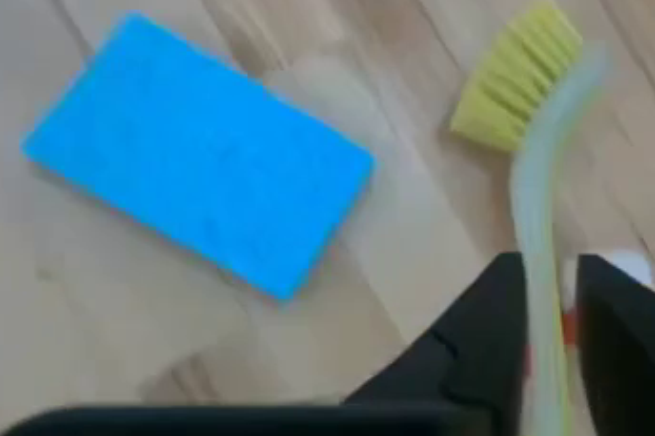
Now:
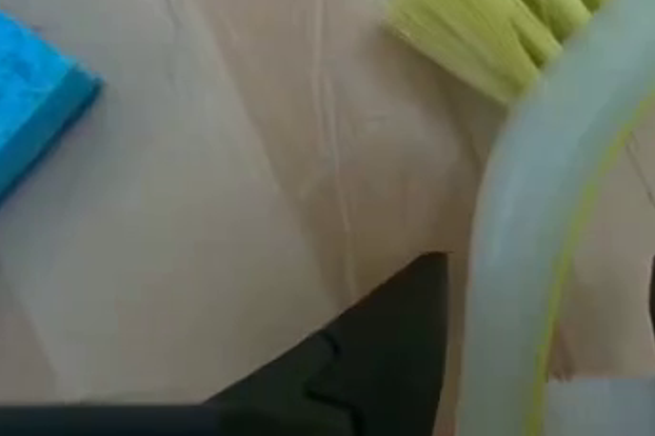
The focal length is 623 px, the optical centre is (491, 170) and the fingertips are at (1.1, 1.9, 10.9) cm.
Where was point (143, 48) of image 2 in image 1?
[384, 148]
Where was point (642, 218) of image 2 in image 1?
[600, 194]
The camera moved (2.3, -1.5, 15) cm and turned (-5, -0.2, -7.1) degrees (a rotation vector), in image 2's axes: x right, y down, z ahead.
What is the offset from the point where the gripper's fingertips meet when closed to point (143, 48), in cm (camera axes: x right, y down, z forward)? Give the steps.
In image 1: (384, 148)
Lens distortion: small
With the camera's turn undone = (384, 148) rotated by (5, 0.2, 7.1) degrees = (392, 80)
Shift in x = 392 − 143 = 249 px
Pixels from centre = 392 − 491 = -99 px
Depth = (focal length × move right − pixels from centre × move ahead) ÷ shift = (623 × 2.3 − (-99) × 15) ÷ 249 = (1432.9 − (-1485)) ÷ 249 = 2917.9 ÷ 249 = 11.7 cm
Right of the camera = (x − centre x) × depth ÷ focal length = (143 − 491) × 11.7 ÷ 623 = -6.5 cm
Down from the camera = (y − centre y) × depth ÷ focal length = (48 − 170) × 11.7 ÷ 623 = -2.3 cm
From the fingertips = (right, down, depth) − fingertips = (-6.5, -2.3, 11.7) − (1.1, 1.9, 10.9) = (-7.6, -4.2, 0.8) cm
Is that point where the fingertips would close? no
